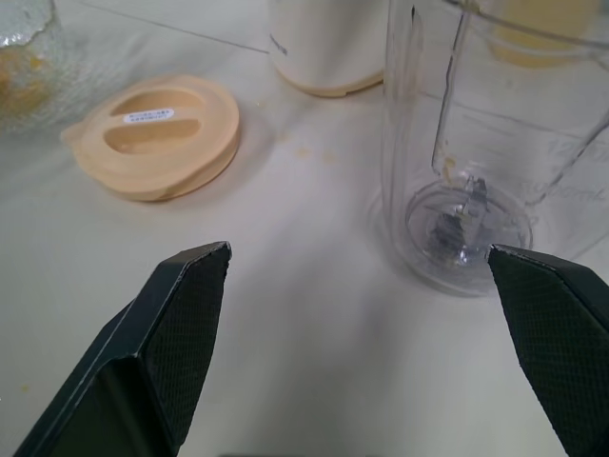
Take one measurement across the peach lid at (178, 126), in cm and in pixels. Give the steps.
Actual span ≈ 12.2 cm
Edge pixels: (97, 180), (229, 94)
Span in the image = √((229 - 97)² + (180 - 94)²) = 158 px
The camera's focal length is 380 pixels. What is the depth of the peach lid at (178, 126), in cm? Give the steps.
Distance = focal length × actual span / span in the image = 380 × 12.2 / 158 = 29.3 cm
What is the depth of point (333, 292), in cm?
20.8
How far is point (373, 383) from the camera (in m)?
0.18
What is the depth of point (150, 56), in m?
0.36
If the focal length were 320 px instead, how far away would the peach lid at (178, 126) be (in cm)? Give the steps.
Distance = focal length × actual span / span in the image = 320 × 12.2 / 158 = 24.7 cm
